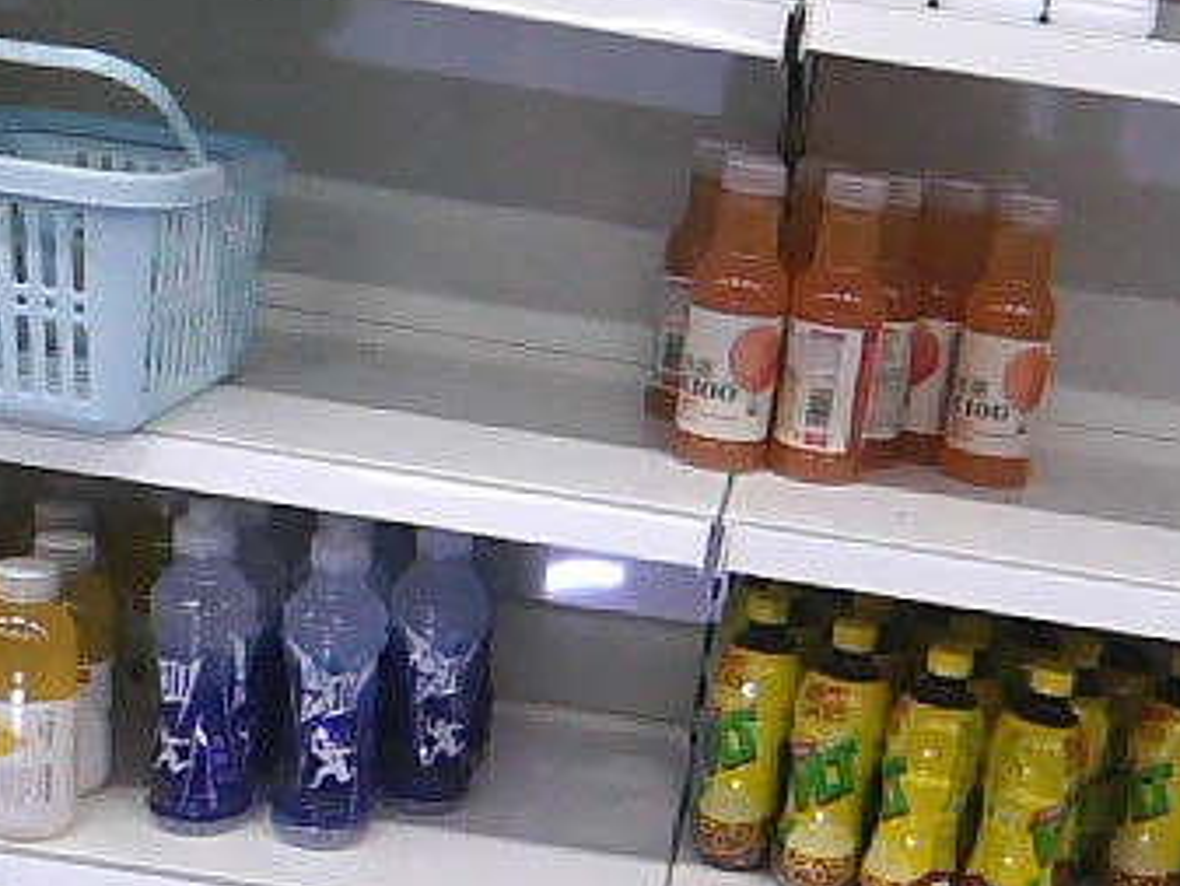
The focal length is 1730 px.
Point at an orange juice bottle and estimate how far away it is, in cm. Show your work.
Pixel: (737, 309)
Opposite edges: (713, 466), (761, 154)
Apparent size = sqrt((761 - 713)**2 + (466 - 154)**2) = 316 px
Actual size ~ 19.9 cm
Depth = focal length * actual size / apparent size = 1730 * 19.9 / 316 = 108.9 cm
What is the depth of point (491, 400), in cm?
124.2
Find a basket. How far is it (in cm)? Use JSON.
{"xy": [61, 253], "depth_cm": 96.8}
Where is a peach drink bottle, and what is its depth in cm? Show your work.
Pixel: (838, 309)
Opposite edges: (813, 481), (856, 176)
Apparent size = sqrt((856 - 813)**2 + (481 - 176)**2) = 308 px
Actual size ~ 19.5 cm
Depth = focal length * actual size / apparent size = 1730 * 19.5 / 308 = 109.5 cm
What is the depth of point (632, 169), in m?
1.315
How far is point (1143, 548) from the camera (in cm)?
111.1
